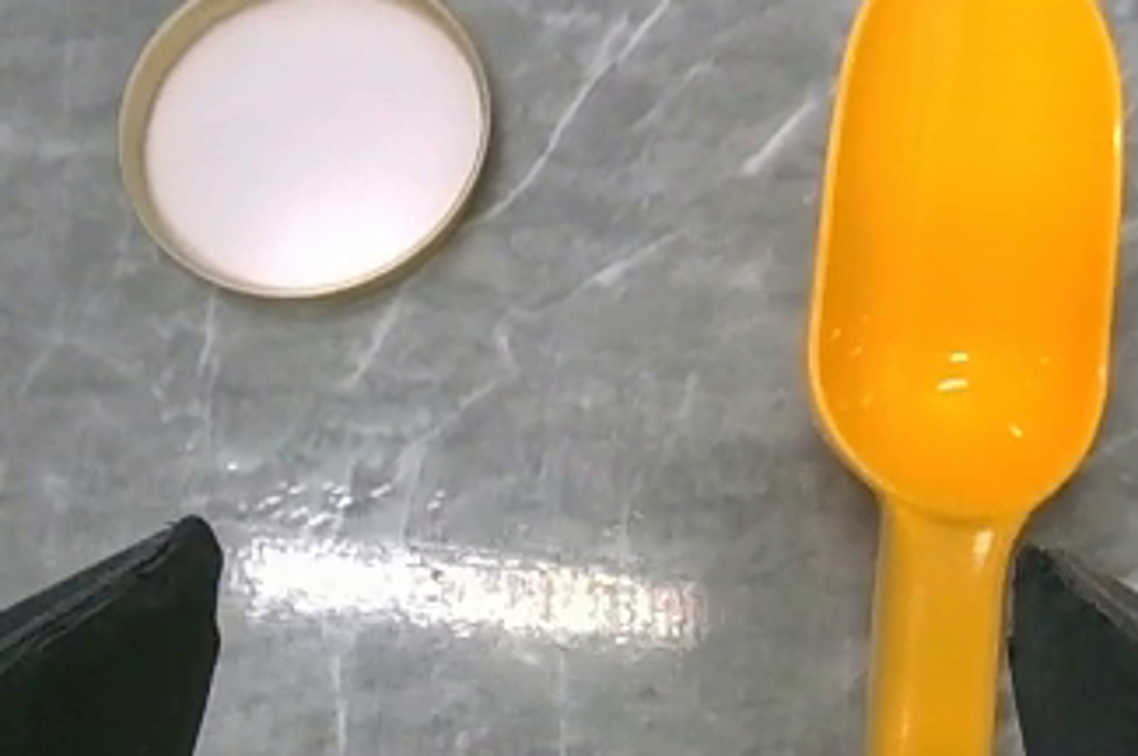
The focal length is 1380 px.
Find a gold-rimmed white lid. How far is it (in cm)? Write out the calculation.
Location: (302, 110)
Edges: (120, 126), (488, 126)
Apparent span = 488 - 120 = 368 px
Real span ~ 8.7 cm
Depth = focal length * real span / apparent span = 1380 * 8.7 / 368 = 32.6 cm
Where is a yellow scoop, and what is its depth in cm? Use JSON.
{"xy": [971, 204], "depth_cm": 27.9}
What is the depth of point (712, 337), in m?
0.310
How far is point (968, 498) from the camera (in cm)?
25.8
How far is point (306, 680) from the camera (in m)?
0.291
